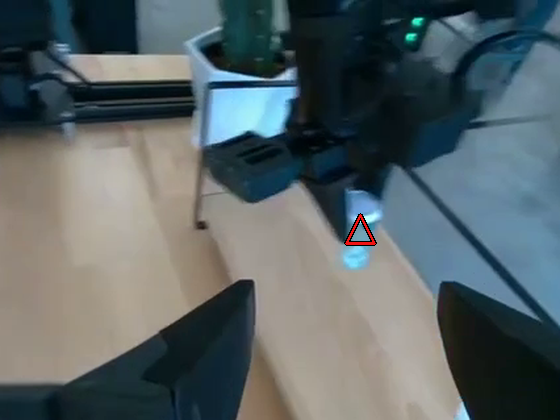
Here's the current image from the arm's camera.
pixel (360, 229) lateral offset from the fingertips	Right: 30 mm.
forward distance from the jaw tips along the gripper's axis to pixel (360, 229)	202 mm.
